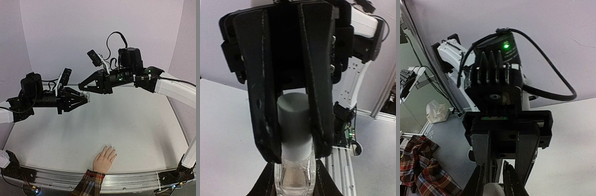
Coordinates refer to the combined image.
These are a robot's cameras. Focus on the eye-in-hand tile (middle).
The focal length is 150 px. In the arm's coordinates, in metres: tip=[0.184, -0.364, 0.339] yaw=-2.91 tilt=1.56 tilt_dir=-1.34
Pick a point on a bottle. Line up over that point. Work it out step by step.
Bottle: pixel (293, 180)
Where the gripper would land: (296, 164)
Gap right in the picture ≈ -0.005 m
Gap up in the picture ≈ -0.022 m
Picture right, in the arm's axes = (cos(yaw), sin(yaw)) = (cos(-2.91), sin(-2.91)) = (-0.973, -0.230)
Picture up, in the arm's axes = (-sin(yaw), cos(yaw)) = (0.230, -0.973)
Move = gap right × picture right + gap up × picture up = -0.005 × (-0.973, -0.230) + (-0.022) × (0.230, -0.973) = (0.000, 0.023) m
Goal = tip + move = (0.184, -0.364) + (0.000, 0.023) = (0.184, -0.341) m
Distance to move = √(0.000² + 0.023²) = 0.023 m
Lined up before the move (within 0.02 m)? 0.023 ≥ 0.02, so no
